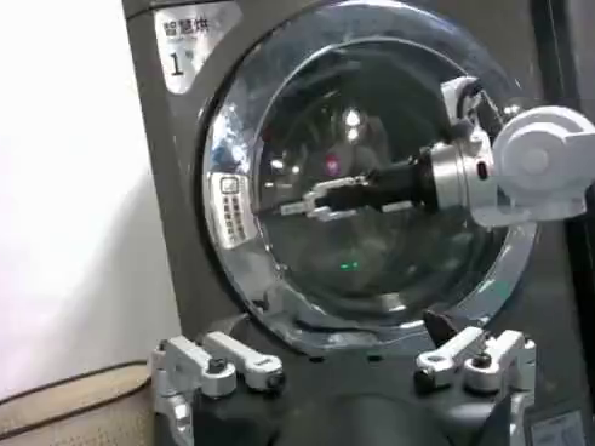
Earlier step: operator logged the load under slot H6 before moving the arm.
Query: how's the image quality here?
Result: Soft and low-res, with a blown-out left side
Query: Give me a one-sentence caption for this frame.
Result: A robot arm reaches across the round glass door of a dark front-loading laundry machine.
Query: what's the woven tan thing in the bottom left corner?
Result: It looks like a woven basket with a dark rim, only partly in view.
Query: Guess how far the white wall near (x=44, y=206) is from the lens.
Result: 1403 mm
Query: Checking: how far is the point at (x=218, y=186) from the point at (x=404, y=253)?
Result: 313 mm
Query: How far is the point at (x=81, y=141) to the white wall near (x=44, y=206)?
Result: 256 mm
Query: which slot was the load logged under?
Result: Slot H6
